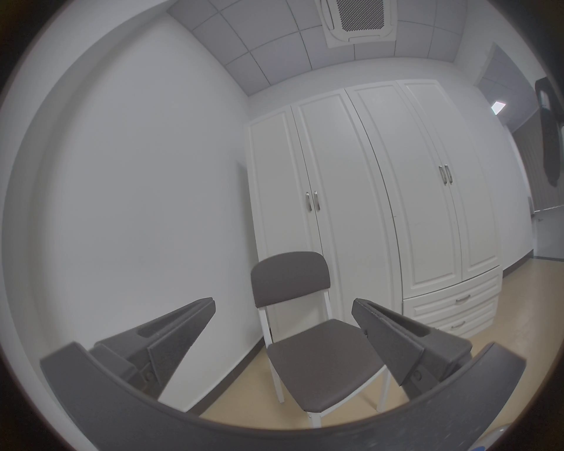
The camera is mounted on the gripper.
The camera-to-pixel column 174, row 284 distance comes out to 23 inches.
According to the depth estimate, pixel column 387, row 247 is 27 inches from the camera.
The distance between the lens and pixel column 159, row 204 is 23 inches.
